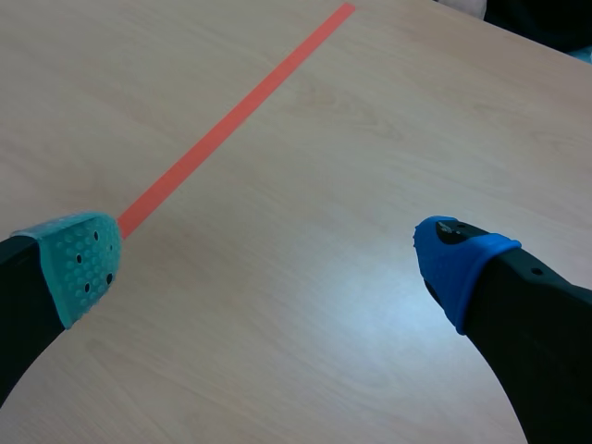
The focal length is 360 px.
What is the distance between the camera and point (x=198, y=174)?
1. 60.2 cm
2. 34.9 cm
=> 2
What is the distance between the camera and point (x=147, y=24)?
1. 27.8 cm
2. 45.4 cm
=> 2
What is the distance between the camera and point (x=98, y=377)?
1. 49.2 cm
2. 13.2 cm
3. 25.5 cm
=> 3
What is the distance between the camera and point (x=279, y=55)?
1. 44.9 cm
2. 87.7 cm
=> 1
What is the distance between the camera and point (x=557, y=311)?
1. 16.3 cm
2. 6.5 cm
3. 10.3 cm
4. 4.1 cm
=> 2
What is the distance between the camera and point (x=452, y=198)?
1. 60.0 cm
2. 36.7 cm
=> 2
